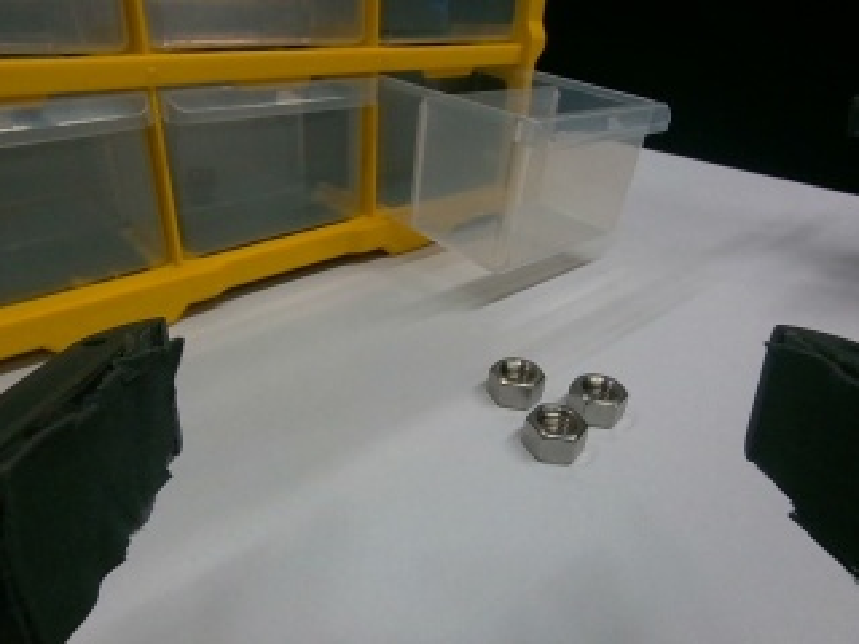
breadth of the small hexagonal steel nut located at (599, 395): 2 cm.
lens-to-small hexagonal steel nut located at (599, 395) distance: 24 cm.
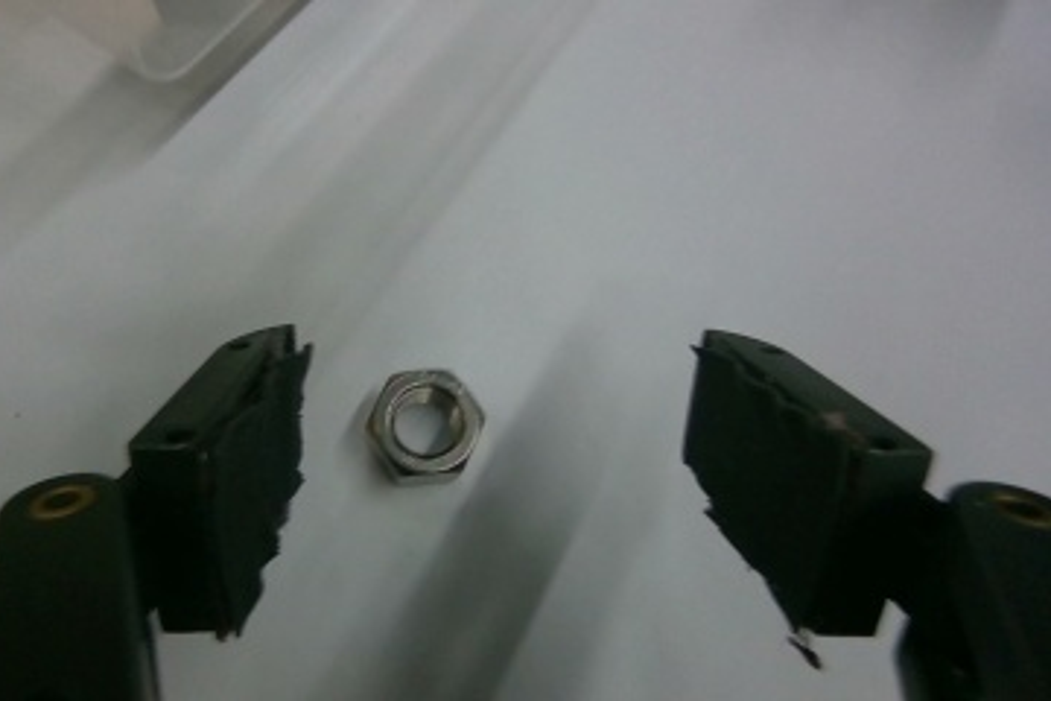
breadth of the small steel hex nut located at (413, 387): 2 cm.
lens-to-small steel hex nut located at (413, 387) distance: 13 cm.
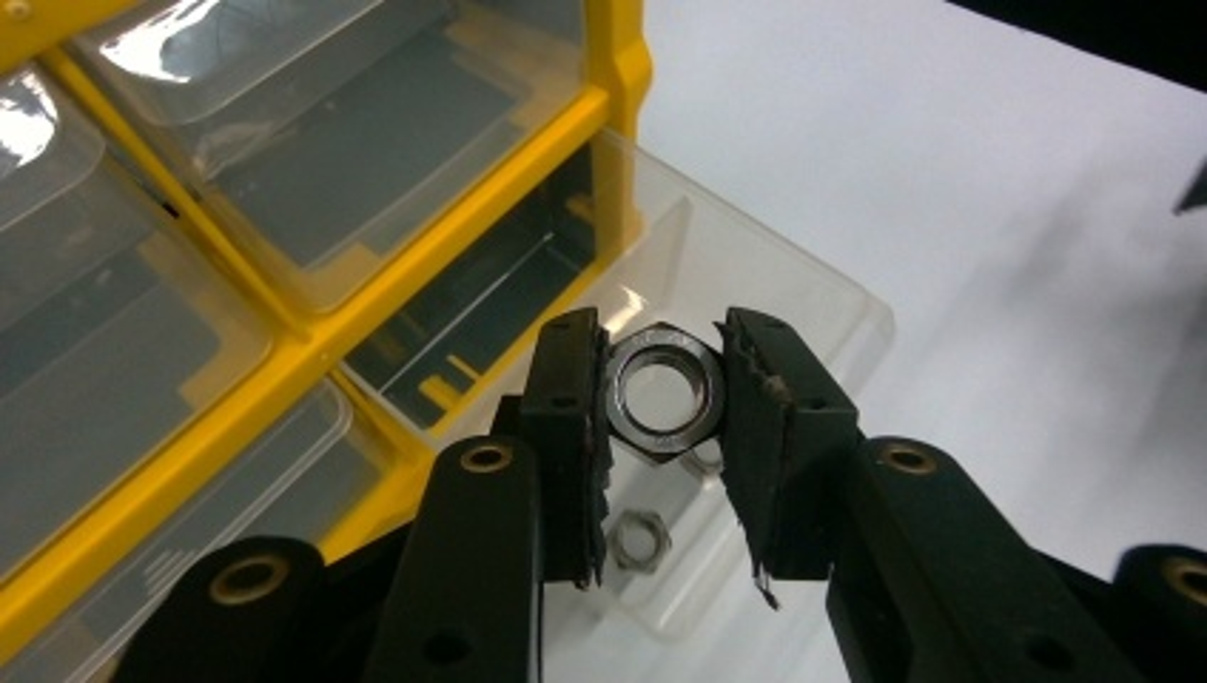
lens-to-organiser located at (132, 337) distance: 13 cm.
